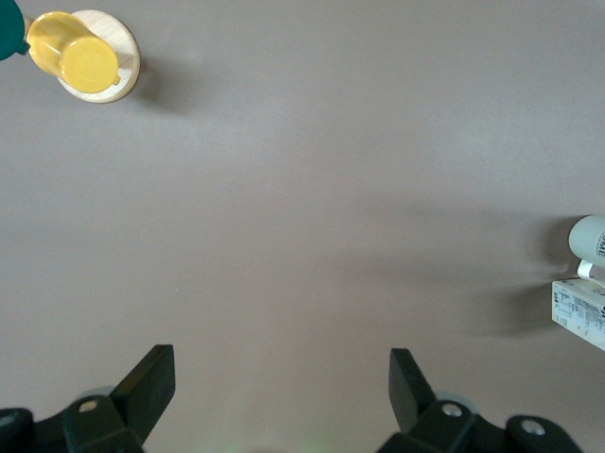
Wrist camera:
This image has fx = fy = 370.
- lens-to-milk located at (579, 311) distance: 559 mm
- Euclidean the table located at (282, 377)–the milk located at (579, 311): 492 mm
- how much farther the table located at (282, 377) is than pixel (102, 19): 125 mm
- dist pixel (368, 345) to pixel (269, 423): 235 mm
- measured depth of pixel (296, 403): 661 mm
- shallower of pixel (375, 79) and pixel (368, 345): pixel (375, 79)
